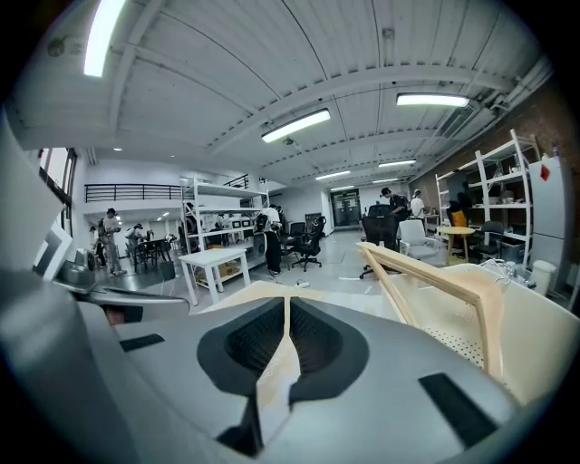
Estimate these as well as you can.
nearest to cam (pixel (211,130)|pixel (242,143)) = pixel (211,130)
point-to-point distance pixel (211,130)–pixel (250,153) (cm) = 130
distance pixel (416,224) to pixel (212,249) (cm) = 348
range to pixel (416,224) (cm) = 187
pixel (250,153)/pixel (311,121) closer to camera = pixel (311,121)
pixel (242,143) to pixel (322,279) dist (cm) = 331
